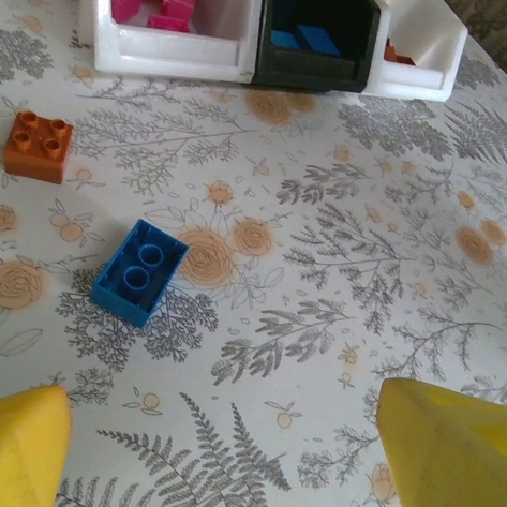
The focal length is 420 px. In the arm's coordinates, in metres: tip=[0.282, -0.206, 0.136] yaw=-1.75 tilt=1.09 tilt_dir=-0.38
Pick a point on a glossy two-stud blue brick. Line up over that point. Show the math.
Glossy two-stud blue brick: at (130, 287)
Where the gripper would land: (128, 469)
Gap right in the image ≈ -0.011 m
Gap up in the image ≈ 0.078 m
Image right, in the arm's axes = (cos(yaw), sin(yaw)) = (cos(-1.75), sin(-1.75)) = (-0.178, -0.984)
Image up, in the arm's axes = (-sin(yaw), cos(yaw)) = (0.984, -0.178)
Move = gap right * image right + gap up * image up = -0.011 * (-0.178, -0.984) + 0.078 * (0.984, -0.178) = (0.079, -0.003) m
New position = tip + move = (0.282, -0.206) + (0.079, -0.003) = (0.361, -0.209) m
Length of the move = sqrt(0.079^2 + (-0.003)^2) = 0.079 m
Lined up before the move (within 0.02 m)? 0.079 >= 0.02, so no
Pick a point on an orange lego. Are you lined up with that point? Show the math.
Orange lego: at (36, 147)
Where the gripper would land: (128, 469)
Gap right in the image ≈ -0.073 m
Gap up in the image ≈ 0.155 m
Image right, in the arm's axes = (cos(yaw), sin(yaw)) = (cos(-1.75), sin(-1.75)) = (-0.178, -0.984)
Image up, in the arm's axes = (-sin(yaw), cos(yaw)) = (0.984, -0.178)
Move = gap right * image right + gap up * image up = -0.073 * (-0.178, -0.984) + 0.155 * (0.984, -0.178) = (0.166, 0.044) m
New position = tip + move = (0.282, -0.206) + (0.166, 0.044) = (0.448, -0.162) m
Length of the move = sqrt(0.166^2 + 0.044^2) = 0.172 m
Lined up (within 0.02 m)? 0.172 >= 0.02, so no
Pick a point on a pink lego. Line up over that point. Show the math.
Pink lego: at (130, 11)
Where the gripper would land: (128, 469)
Gap right in the image ≈ -0.040 m
Gap up in the image ≈ 0.325 m
Image right, in the arm's axes = (cos(yaw), sin(yaw)) = (cos(-1.75), sin(-1.75)) = (-0.178, -0.984)
Image up, in the arm's axes = (-sin(yaw), cos(yaw)) = (0.984, -0.178)
Move = gap right * image right + gap up * image up = -0.040 * (-0.178, -0.984) + 0.325 * (0.984, -0.178) = (0.327, -0.018) m
New position = tip + move = (0.282, -0.206) + (0.327, -0.018) = (0.609, -0.224) m
Length of the move = sqrt(0.327^2 + (-0.018)^2) = 0.327 m
Lined up before the move (within 0.02 m)? 0.327 >= 0.02, so no
